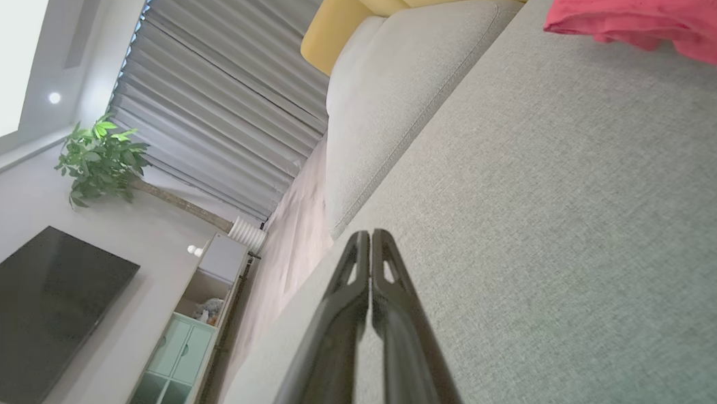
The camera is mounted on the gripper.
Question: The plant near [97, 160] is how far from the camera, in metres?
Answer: ~2.88 meters

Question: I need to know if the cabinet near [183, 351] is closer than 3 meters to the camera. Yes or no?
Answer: Yes

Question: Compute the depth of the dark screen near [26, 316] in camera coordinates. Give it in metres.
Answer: ~2.01 meters

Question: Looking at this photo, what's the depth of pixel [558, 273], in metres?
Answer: ~0.17 meters

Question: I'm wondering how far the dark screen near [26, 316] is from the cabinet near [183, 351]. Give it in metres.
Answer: ~0.96 meters

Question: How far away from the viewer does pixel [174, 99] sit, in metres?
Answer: ~3.61 meters

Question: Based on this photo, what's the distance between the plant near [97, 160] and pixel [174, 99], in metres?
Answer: ~1.06 meters

